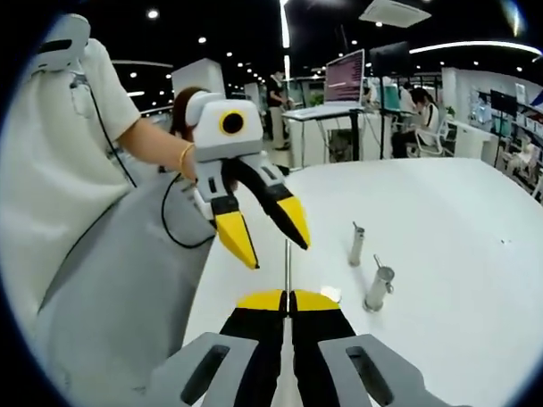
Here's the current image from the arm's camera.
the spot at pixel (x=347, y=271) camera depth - 23.3 centimeters.
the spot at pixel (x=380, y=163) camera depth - 53.9 centimeters.
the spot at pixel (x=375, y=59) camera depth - 124.5 centimeters.
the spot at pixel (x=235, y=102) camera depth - 17.2 centimeters.
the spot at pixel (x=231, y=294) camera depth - 23.3 centimeters.
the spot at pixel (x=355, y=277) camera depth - 22.2 centimeters.
